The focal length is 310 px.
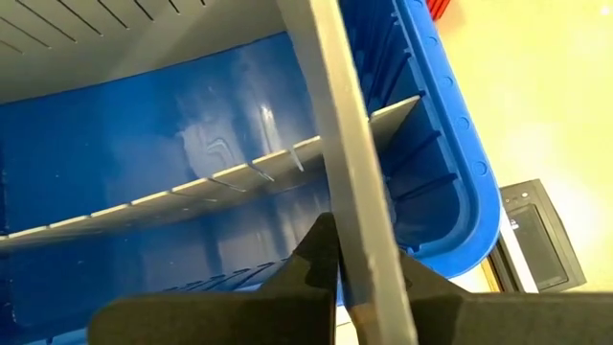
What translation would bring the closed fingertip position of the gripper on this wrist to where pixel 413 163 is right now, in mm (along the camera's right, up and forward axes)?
(75, 25, 148)

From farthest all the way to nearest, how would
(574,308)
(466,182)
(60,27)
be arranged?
1. (60,27)
2. (466,182)
3. (574,308)

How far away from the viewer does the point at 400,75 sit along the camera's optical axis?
0.245 metres

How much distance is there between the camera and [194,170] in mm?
396

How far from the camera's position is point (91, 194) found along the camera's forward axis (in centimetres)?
39.9

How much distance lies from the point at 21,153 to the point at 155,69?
0.217 metres

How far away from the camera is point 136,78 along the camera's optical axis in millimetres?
429

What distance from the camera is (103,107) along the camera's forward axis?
1.391 ft

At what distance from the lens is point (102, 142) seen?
1.358 feet

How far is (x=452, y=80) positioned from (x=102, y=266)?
43.0 centimetres

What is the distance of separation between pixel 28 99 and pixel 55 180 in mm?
132

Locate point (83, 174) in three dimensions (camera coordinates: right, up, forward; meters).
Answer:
(-0.303, -0.004, 0.406)

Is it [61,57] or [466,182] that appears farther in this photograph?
[61,57]

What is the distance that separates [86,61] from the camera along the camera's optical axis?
0.389m

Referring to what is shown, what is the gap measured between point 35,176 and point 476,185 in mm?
524

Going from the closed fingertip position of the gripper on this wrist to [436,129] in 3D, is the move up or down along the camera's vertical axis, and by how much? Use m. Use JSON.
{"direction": "up", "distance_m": 0.047}

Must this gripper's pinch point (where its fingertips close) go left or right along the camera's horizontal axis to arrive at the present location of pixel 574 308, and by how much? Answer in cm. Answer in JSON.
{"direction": "right", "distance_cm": 1.9}

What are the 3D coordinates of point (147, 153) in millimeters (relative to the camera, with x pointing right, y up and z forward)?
(-218, 24, 406)

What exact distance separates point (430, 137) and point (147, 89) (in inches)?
15.11

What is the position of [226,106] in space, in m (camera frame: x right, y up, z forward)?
(-0.114, 0.087, 0.411)

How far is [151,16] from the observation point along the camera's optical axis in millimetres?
349

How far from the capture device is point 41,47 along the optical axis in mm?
357

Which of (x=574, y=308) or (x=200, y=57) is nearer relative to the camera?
(x=574, y=308)

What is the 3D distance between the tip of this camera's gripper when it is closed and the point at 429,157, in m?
0.141

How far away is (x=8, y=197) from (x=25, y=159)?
0.178 feet

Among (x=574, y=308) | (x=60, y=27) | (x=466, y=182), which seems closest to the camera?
(x=574, y=308)
